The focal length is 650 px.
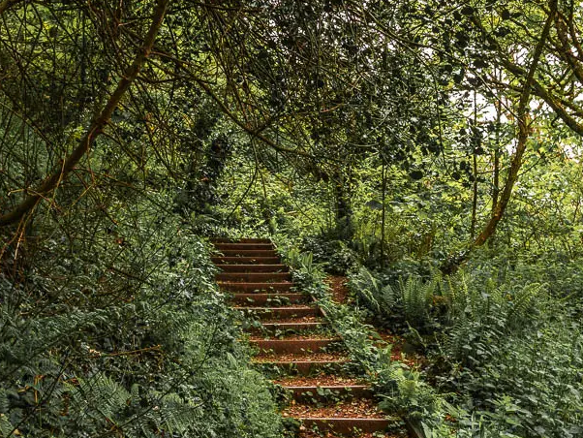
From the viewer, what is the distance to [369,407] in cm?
752

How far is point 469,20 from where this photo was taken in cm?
401

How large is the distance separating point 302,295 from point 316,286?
0.55 meters

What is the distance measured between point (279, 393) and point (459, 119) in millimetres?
4225

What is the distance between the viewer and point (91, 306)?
4387 millimetres

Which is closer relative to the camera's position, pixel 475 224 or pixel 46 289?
pixel 46 289

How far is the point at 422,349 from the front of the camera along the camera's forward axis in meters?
9.28

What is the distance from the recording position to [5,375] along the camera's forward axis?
2.88 metres

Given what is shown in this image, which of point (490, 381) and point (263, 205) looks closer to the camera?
point (490, 381)

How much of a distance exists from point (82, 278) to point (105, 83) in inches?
57.1

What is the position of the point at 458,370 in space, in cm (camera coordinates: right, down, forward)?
(211, 191, 796)

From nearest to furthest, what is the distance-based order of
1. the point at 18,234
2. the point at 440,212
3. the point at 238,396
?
the point at 18,234
the point at 238,396
the point at 440,212

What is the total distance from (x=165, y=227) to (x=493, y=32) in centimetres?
401

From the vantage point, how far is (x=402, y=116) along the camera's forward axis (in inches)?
165

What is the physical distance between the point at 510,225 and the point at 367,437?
828 centimetres

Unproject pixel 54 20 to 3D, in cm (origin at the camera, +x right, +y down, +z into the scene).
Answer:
(-177, -148, 525)

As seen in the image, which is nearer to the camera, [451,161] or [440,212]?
[451,161]

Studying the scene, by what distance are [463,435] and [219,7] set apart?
421 cm

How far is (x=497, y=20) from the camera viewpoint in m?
10.7

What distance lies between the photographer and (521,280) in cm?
1059

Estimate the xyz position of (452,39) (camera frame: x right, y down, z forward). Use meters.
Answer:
(1.07, -1.18, 4.33)

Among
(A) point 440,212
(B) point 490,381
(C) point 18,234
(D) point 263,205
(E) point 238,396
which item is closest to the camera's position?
(C) point 18,234

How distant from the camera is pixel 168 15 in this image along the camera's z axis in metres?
5.09
